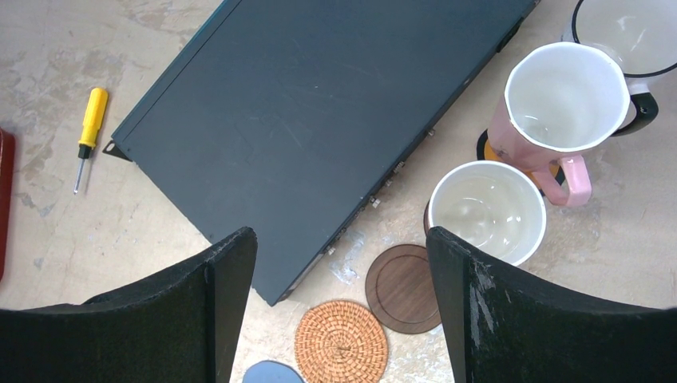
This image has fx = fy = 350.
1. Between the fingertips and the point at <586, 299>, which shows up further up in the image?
In the image, the fingertips appear further up.
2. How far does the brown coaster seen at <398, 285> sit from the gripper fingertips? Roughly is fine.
Roughly 227 mm.
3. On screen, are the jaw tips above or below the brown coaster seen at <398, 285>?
In the picture, the jaw tips are above the brown coaster seen at <398, 285>.
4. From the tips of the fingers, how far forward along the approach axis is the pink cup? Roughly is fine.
158 mm ahead.
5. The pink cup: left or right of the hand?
Going by the photo, right.
